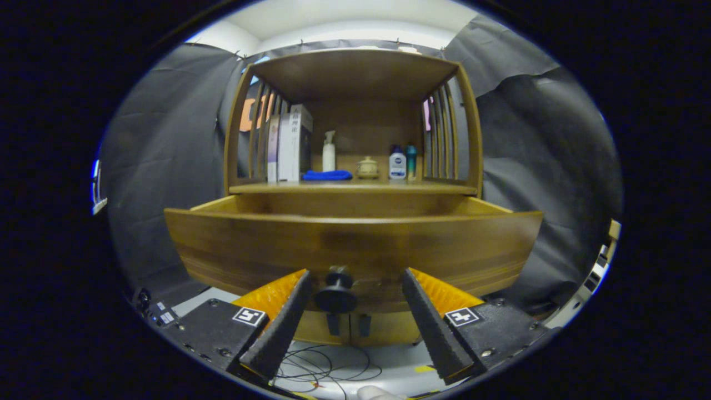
Need depth of the small lidded jar at pixel <367, 167> from the camera. Answer in a sentence. -> The picture puts the small lidded jar at pixel <367, 167> at a depth of 572 millimetres.
Given the white spray bottle at pixel <329, 151> and the countertop stand books at pixel <289, 144>, return the one farther from the camera. Answer in a sentence. -> Checking the white spray bottle at pixel <329, 151> against the countertop stand books at pixel <289, 144>, the farther from the camera turns out to be the white spray bottle.
What's the straight distance from the small lidded jar at pixel <367, 167> over to the countertop stand books at pixel <289, 144>? Answer in a sentence. -> A string stretched from the small lidded jar at pixel <367, 167> to the countertop stand books at pixel <289, 144> would measure 261 millimetres.
Depth-wise, which is further back, the wooden drawer at pixel <355, 244> or the blue cloth at pixel <326, 175>? Answer in a sentence. -> Comparing the wooden drawer at pixel <355, 244> with the blue cloth at pixel <326, 175>, the object at greater depth is the blue cloth.
Please determine how far apart the wooden drawer at pixel <355, 244> and the white spray bottle at pixel <329, 151> are. Answer in a sentence. -> As the crow flies, the wooden drawer at pixel <355, 244> to the white spray bottle at pixel <329, 151> is 516 millimetres.
Okay, how far behind the spot at pixel <241, 269> does the spot at pixel <224, 141> sit? Answer in a sentence. -> The spot at pixel <224, 141> is farther from the camera than the spot at pixel <241, 269> by 704 millimetres.
